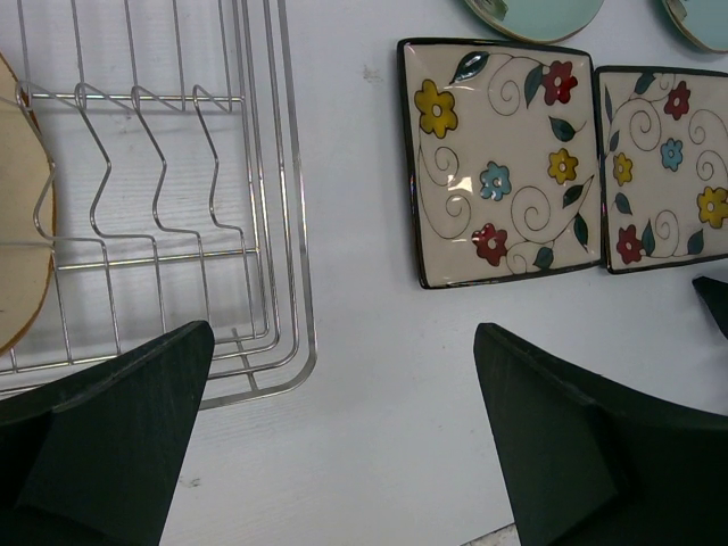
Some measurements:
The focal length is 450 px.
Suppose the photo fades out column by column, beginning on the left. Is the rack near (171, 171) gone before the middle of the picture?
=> Yes.
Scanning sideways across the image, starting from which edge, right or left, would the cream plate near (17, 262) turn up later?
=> Right.
